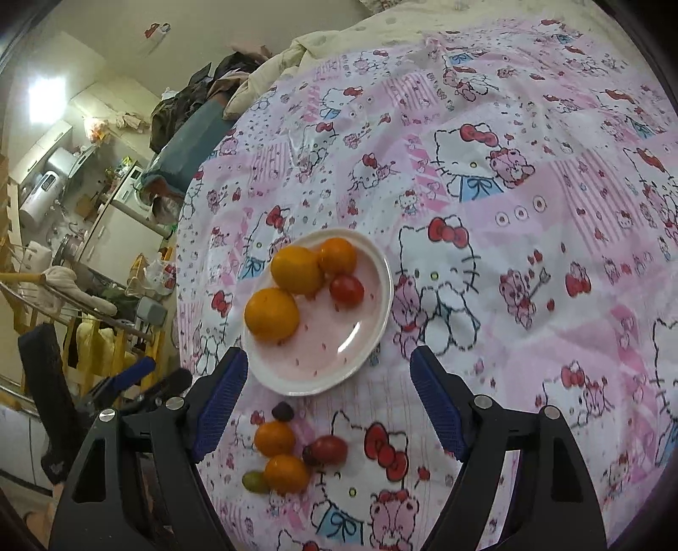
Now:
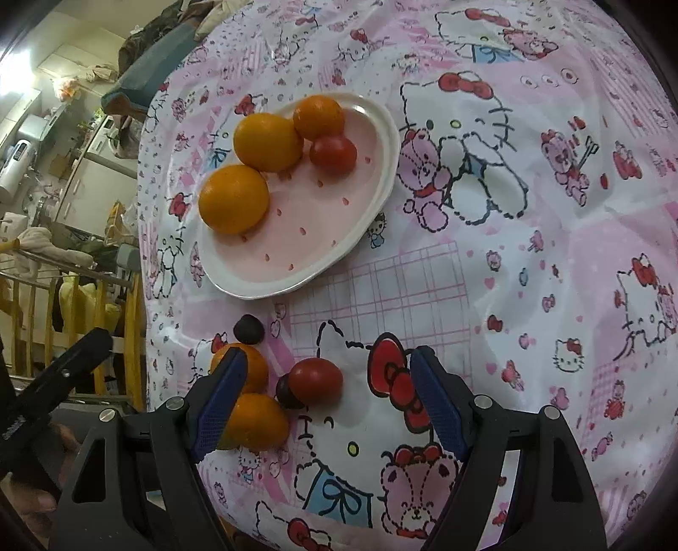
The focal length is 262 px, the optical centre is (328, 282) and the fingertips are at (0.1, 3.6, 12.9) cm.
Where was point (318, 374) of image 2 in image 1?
[331, 445]
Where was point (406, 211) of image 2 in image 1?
[394, 341]
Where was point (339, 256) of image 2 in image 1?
[349, 373]
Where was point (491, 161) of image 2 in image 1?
[455, 307]
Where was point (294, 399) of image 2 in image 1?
[314, 460]
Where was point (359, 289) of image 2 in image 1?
[360, 392]
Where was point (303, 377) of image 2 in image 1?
[321, 446]
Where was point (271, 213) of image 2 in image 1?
[300, 326]
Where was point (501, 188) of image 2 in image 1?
[460, 328]
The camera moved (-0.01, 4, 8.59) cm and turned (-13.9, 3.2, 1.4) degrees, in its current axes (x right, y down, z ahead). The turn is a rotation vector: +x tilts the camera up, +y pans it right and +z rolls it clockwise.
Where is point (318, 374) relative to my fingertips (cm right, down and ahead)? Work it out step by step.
Match in image 1: (331, 445)
Lens distortion: too large to triangulate
Estimated depth ≈ 14.4 cm
Right of the camera ≈ -0.6 cm
Down from the camera ≈ 5.3 cm
From the fingertips = (right, down, depth) - fingertips = (-0.6, 5.3, 14.4) - (0.1, 3.6, 12.9) = (-0.7, 1.7, 1.5) cm
Between the fingers? no
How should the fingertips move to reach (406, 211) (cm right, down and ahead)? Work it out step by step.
Match in image 1: (394, 341)
Lens distortion: too large to triangulate
Estimated depth ≈ 15.0 cm
Right of the camera ≈ 4.7 cm
Down from the camera ≈ -4.3 cm
From the fingertips = (right, down, depth) - fingertips = (4.7, -4.3, 15.0) - (0.1, 3.6, 12.9) = (4.6, -7.9, 2.1) cm
Between the fingers? no
